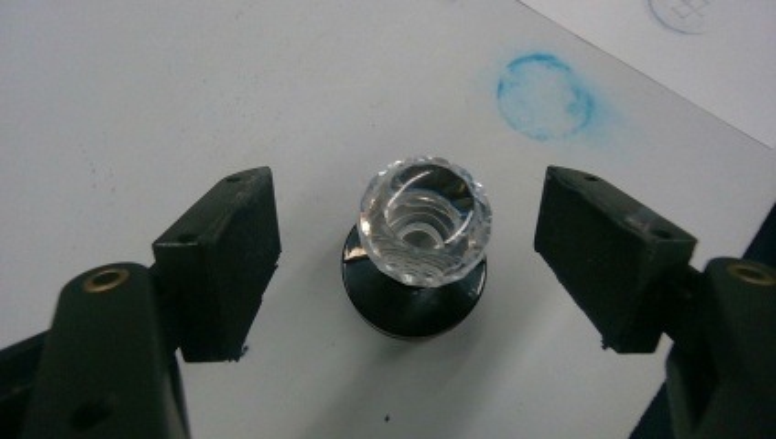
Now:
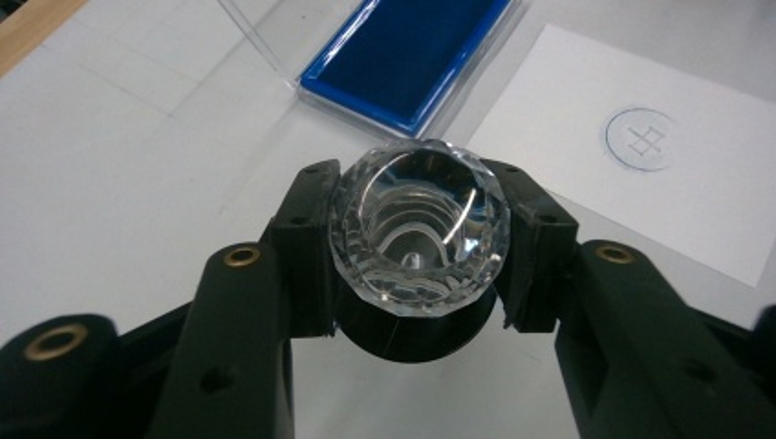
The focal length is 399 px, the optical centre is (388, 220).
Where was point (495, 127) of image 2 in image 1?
out of view
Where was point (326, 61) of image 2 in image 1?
out of view
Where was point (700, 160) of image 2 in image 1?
[741, 31]
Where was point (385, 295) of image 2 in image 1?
moved
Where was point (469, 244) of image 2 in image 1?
moved
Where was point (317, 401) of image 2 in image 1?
[318, 197]
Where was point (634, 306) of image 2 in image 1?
on the gripper
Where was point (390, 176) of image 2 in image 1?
moved
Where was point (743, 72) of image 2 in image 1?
out of view
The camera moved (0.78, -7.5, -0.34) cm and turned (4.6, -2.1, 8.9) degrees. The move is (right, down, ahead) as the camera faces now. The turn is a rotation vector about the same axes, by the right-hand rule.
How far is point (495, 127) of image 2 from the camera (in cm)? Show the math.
Match in image 1: out of view, so can't triangulate
Estimated depth ≈ 22.8 cm
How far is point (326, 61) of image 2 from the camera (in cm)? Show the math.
Match in image 1: out of view, so can't triangulate
Estimated depth ≈ 24.3 cm
